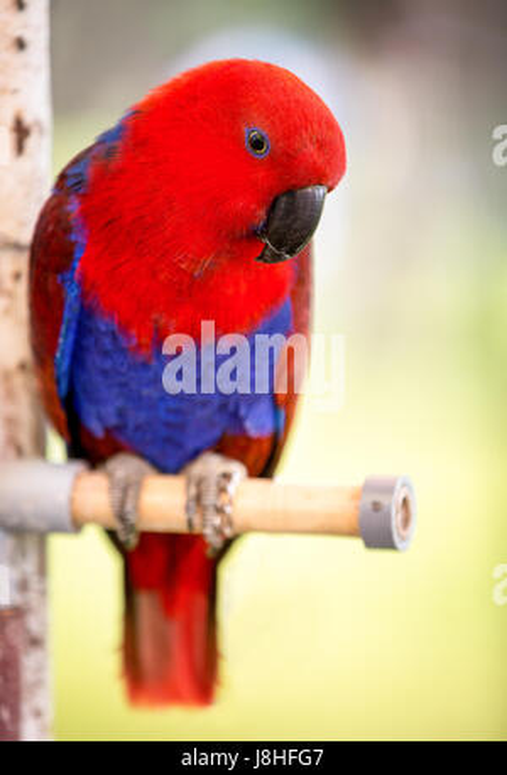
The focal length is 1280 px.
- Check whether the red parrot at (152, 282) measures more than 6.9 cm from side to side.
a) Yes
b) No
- a
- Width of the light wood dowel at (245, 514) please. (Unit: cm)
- 2.3 cm
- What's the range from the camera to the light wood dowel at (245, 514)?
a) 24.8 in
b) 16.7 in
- a
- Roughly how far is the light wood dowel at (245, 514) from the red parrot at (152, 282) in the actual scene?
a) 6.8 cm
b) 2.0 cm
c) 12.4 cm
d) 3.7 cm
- c
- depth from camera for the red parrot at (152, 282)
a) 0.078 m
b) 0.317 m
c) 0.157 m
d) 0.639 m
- d
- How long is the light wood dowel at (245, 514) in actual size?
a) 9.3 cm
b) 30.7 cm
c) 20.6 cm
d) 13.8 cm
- d
